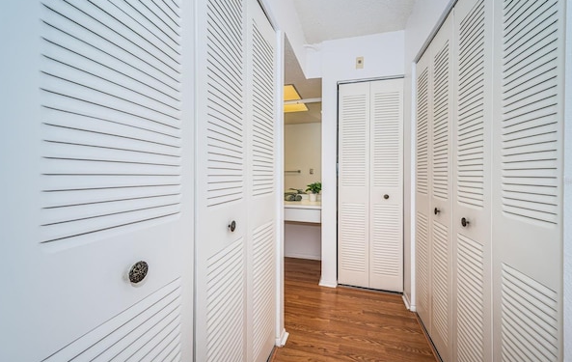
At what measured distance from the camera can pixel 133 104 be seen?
537mm

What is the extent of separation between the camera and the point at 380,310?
6.62 ft

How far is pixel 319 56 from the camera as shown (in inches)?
97.3

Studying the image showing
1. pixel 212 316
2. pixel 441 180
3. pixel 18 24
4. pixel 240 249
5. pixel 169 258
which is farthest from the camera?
pixel 441 180

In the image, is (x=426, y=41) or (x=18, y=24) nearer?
(x=18, y=24)

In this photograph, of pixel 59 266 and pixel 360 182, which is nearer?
pixel 59 266

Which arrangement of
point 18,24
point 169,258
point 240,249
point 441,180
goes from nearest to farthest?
point 18,24 → point 169,258 → point 240,249 → point 441,180

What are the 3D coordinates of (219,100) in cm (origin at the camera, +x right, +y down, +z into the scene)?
(-25, -30, 89)

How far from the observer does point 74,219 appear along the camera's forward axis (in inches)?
16.6

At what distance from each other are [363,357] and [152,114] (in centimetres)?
178

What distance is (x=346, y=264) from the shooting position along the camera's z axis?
96.1 inches

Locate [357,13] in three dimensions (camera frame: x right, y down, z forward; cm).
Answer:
(61, -143, 202)

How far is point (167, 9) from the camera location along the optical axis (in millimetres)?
636

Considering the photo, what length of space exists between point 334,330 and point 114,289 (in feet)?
5.57

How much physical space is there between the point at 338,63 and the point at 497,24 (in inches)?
64.1

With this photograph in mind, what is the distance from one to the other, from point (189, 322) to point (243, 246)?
42 cm

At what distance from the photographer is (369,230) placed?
2.37 m

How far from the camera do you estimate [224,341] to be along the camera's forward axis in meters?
0.92

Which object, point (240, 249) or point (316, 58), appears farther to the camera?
point (316, 58)

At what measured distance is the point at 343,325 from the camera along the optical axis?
181cm

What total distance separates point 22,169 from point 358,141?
236cm

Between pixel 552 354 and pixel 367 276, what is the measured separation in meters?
1.78

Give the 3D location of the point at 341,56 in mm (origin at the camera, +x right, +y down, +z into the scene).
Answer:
(570, -1266, 2392)
